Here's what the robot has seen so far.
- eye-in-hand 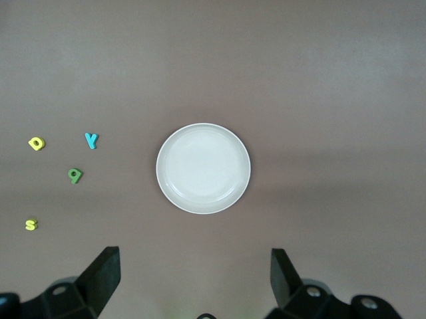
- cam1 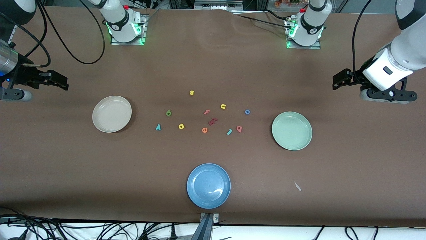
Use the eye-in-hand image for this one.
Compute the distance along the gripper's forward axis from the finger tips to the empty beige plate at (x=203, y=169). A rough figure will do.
~399 millimetres

